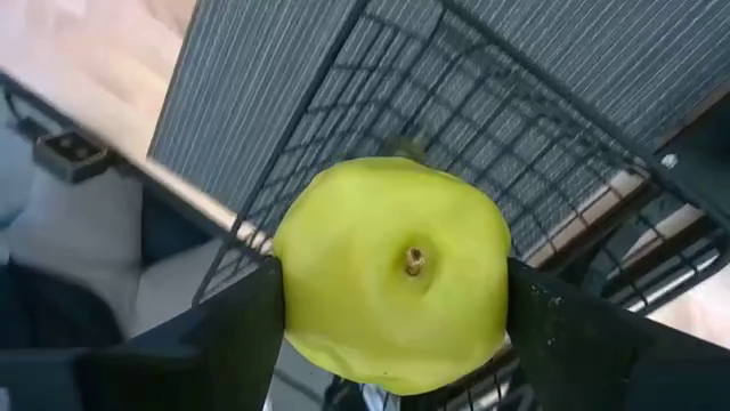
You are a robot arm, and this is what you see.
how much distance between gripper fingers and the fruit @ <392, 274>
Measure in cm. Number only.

1.4

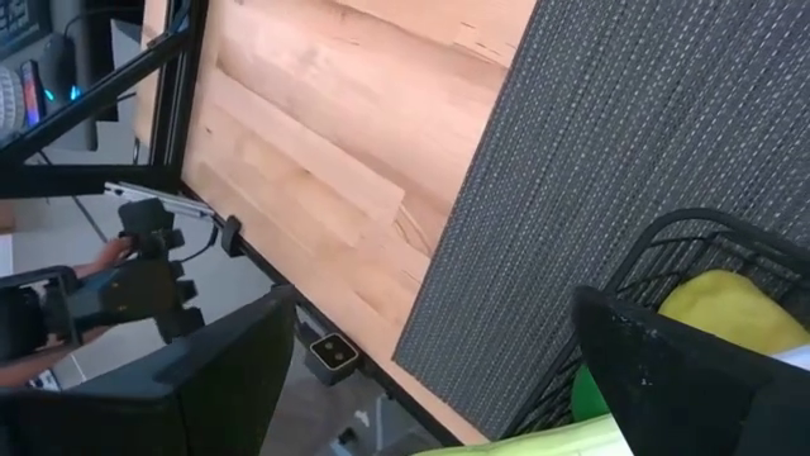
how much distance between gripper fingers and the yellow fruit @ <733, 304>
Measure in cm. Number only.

20.8

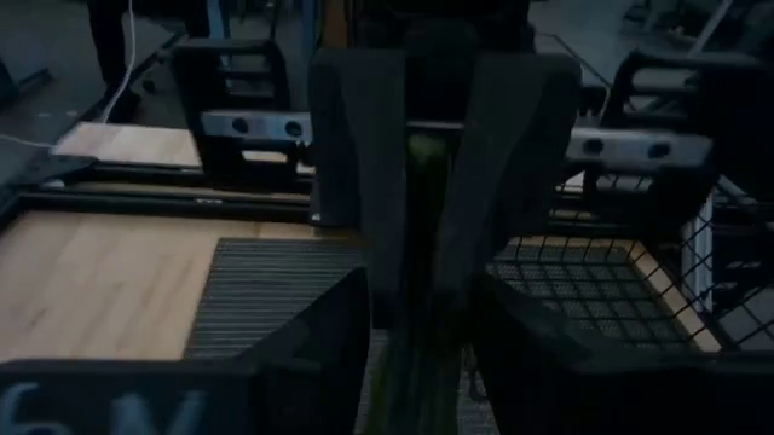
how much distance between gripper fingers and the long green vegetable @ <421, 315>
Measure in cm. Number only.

1.7

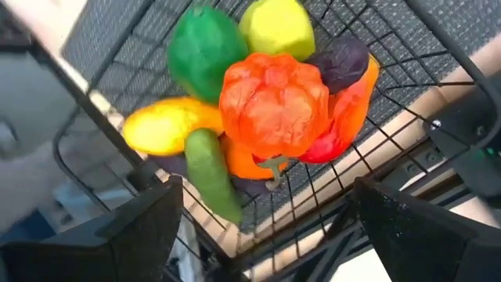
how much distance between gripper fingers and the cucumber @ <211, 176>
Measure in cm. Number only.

12.9

